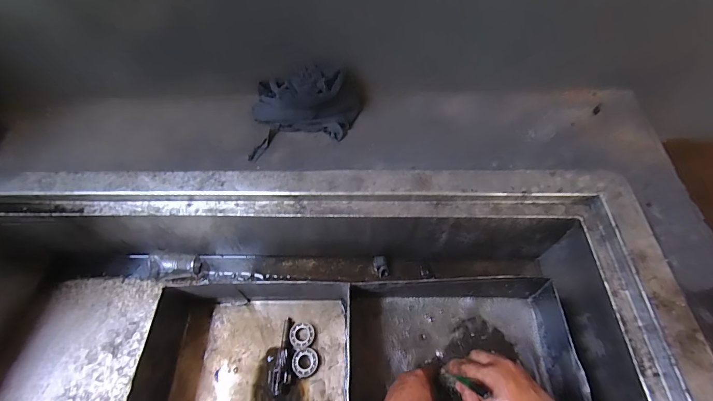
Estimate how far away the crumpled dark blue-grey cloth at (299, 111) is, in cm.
60.0
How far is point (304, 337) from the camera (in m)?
0.620
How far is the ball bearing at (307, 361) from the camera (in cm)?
59.8
